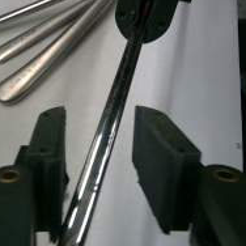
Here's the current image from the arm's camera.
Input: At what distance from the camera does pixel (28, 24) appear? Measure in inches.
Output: approx. 8.1 in
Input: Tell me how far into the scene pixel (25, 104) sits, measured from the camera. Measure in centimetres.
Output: approx. 17.8 cm
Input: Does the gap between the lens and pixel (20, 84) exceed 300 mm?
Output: nope
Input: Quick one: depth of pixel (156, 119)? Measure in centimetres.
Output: approx. 9.4 cm
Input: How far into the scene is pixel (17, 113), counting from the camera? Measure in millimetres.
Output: approx. 175 mm
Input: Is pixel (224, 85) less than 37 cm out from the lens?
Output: yep
